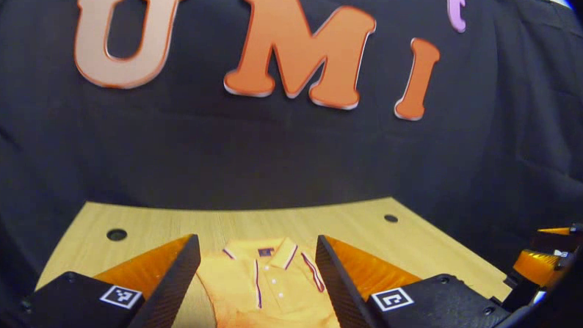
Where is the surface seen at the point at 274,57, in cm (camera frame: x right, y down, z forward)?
(-3.4, -29.4, 51.8)

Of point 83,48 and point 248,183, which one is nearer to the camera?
point 83,48

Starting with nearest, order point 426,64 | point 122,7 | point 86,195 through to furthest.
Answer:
point 122,7
point 86,195
point 426,64

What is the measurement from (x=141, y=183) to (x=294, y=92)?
49.5 centimetres

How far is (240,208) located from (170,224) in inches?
8.38

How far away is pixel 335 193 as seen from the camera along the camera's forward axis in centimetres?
76.9

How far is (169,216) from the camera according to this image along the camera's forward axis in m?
0.609

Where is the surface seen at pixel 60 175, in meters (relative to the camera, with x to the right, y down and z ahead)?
(-0.636, 0.059, 0.418)

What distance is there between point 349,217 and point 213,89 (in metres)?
0.616

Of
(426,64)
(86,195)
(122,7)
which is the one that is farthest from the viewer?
(426,64)

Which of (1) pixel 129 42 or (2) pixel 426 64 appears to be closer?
(1) pixel 129 42

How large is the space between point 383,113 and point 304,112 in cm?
27.4

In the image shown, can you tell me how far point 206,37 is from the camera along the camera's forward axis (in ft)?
1.464

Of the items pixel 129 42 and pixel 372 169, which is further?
pixel 372 169

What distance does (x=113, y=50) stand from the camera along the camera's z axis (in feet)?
1.194

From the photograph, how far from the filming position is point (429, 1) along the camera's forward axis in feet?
1.860

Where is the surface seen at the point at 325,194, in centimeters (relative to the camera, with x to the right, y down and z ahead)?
(11.3, 11.2, 75.7)

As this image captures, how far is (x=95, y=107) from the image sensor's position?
0.411 metres

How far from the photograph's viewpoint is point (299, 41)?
1.695 ft

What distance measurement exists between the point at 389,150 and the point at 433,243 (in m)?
0.410

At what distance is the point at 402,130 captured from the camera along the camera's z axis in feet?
2.485

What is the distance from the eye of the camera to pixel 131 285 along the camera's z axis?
0.269ft

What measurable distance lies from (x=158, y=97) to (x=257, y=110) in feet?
0.821
